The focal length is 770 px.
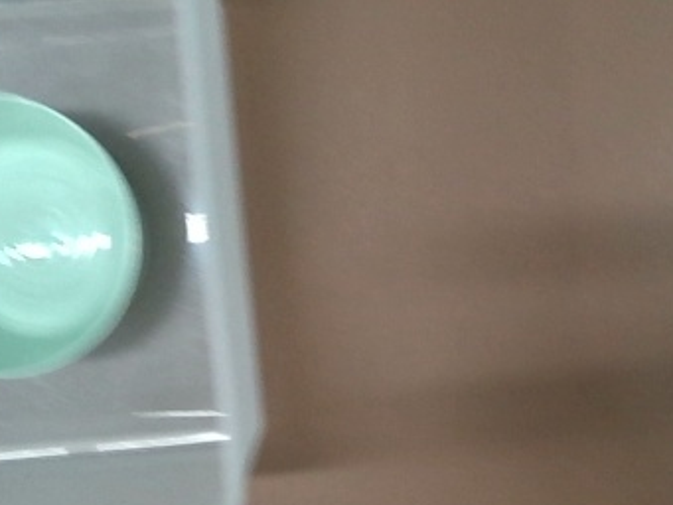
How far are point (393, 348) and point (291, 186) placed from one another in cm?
9.3

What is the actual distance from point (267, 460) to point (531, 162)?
0.20m

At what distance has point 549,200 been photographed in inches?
14.46

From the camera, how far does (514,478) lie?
1.218 feet

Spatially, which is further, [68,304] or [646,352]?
[68,304]

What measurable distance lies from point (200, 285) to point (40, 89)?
4.60 inches

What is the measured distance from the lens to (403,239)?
375 millimetres

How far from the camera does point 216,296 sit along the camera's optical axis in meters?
0.29

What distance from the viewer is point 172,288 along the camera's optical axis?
0.39 m

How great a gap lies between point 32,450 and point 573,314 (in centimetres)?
27.7

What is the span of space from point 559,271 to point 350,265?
0.10 m

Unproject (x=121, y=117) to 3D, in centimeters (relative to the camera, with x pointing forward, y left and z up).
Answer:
(38.7, 10.0, 6.3)

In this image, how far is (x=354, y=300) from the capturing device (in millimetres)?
378

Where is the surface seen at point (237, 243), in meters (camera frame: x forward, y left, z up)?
(0.371, 0.045, 0.003)

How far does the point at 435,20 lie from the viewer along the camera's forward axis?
14.60 inches

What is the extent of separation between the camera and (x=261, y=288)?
38.2 centimetres

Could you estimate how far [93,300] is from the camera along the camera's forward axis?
1.272 feet

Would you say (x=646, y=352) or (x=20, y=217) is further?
(x=20, y=217)

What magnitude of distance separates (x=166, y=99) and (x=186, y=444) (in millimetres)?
167

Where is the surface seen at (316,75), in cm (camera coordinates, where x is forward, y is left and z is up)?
(37.7, 0.8, 8.3)
